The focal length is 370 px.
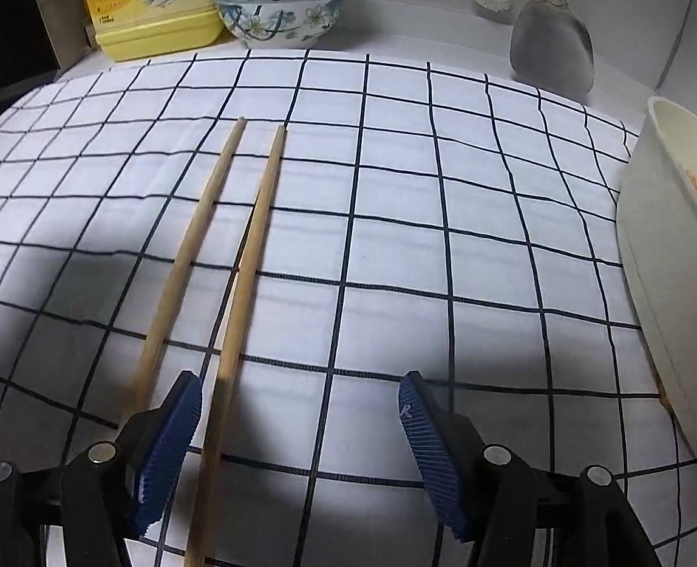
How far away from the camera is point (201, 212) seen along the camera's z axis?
171 millimetres

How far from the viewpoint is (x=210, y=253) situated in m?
0.159

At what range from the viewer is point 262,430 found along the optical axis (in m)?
0.121

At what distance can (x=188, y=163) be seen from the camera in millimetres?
190

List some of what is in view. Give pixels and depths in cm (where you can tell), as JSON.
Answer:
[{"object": "white checked cloth", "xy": [420, 243], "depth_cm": 17.2}, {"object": "cream bowl", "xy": [675, 341]}]

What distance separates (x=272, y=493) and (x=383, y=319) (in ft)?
0.257

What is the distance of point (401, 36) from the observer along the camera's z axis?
0.332 meters

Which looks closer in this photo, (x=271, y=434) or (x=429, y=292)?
(x=271, y=434)

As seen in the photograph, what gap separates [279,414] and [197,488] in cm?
4.0

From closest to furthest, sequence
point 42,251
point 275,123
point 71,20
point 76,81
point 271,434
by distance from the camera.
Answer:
point 271,434
point 42,251
point 275,123
point 76,81
point 71,20

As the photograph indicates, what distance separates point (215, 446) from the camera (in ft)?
0.376

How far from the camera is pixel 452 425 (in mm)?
88

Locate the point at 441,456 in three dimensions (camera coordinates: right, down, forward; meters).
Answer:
(0.023, 0.040, 0.080)

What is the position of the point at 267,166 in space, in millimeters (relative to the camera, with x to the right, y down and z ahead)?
(-42, -63, 191)

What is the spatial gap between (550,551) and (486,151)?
0.718 feet

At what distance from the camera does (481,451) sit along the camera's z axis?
0.076 meters

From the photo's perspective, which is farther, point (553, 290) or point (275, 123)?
point (275, 123)

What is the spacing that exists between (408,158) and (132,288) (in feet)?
0.528
